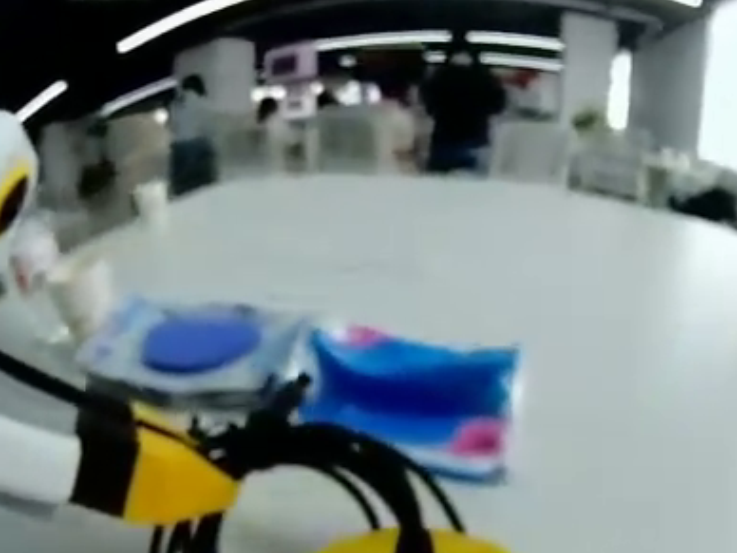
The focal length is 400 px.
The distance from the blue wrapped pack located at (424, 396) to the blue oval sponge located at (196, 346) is 179 millimeters.
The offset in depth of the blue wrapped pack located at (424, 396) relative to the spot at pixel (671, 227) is -426 millimeters.
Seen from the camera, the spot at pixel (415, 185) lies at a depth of 877 millimeters.
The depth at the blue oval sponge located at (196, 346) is 289 millimeters.
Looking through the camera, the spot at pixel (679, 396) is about 220 millimeters away.
